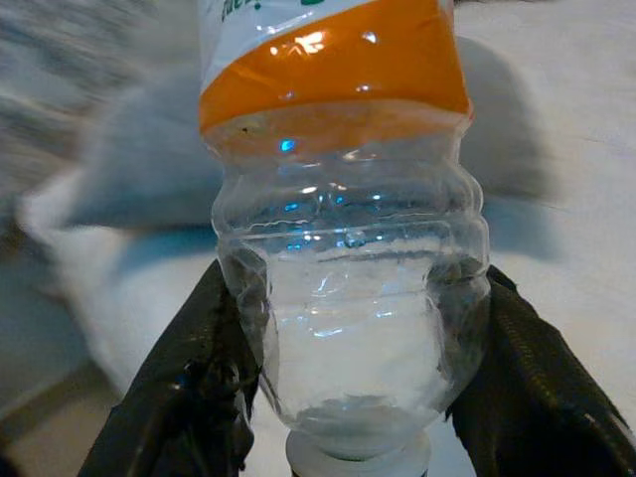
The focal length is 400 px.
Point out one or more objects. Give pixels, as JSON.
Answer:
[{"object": "bottle", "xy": [348, 258]}]

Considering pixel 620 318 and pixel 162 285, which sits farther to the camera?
pixel 162 285

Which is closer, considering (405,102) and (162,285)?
(405,102)

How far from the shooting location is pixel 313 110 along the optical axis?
2.49 inches

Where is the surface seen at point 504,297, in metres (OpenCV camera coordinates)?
(0.034, 0.011, 0.074)

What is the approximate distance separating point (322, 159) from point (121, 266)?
40.8 centimetres

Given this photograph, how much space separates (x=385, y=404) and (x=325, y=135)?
46mm

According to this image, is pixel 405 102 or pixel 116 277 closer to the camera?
pixel 405 102

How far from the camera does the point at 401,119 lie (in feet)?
0.208

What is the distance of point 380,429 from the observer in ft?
0.231

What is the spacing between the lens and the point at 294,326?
0.069m

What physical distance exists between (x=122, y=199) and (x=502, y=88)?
1.052 ft

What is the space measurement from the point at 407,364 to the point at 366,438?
0.053 feet

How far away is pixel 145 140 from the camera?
1.075 ft

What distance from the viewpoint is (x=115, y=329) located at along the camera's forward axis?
1.239 ft

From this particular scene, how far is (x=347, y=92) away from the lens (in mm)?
61

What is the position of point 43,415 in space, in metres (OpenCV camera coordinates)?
(-0.586, 0.383, 0.855)

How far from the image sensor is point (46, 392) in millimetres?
858
